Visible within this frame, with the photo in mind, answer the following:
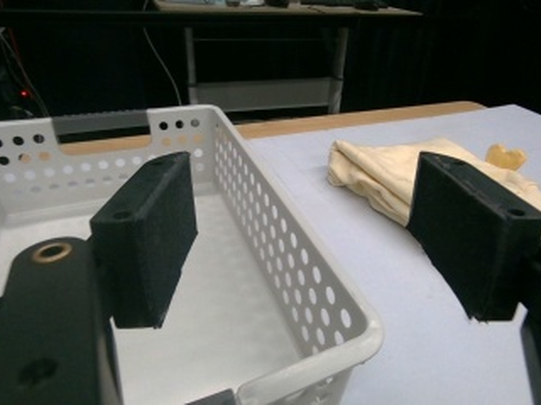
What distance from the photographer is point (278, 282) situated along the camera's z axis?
0.243m

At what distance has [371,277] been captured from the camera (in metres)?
0.279

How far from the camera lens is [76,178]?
1.101 ft

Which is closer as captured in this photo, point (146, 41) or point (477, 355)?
point (477, 355)

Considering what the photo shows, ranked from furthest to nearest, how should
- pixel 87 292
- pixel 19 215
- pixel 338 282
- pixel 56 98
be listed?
pixel 56 98
pixel 19 215
pixel 338 282
pixel 87 292

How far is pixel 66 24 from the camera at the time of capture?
1137 mm

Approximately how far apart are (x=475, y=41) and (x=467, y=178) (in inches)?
60.82

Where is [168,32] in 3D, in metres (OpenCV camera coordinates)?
(-0.424, -0.709, 1.536)

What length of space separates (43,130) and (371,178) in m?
0.292

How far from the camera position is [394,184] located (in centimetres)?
32.3

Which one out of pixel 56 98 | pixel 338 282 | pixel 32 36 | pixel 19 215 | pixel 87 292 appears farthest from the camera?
pixel 56 98

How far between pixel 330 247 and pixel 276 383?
192 mm

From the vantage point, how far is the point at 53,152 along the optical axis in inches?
12.63

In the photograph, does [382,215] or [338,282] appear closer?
[338,282]

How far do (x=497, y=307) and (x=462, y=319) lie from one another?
0.196m

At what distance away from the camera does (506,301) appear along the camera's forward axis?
0.078 meters

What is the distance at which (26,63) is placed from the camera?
147.2 cm

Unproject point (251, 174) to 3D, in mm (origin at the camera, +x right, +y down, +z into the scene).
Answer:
(-14, -20, 266)

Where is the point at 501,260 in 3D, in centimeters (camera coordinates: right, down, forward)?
(4.9, 1.2, 7.5)

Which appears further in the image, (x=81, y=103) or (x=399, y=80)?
(x=399, y=80)

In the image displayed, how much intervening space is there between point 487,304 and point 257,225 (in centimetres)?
19.7

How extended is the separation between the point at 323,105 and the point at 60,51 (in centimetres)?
120.5

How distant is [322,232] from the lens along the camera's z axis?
0.324 meters
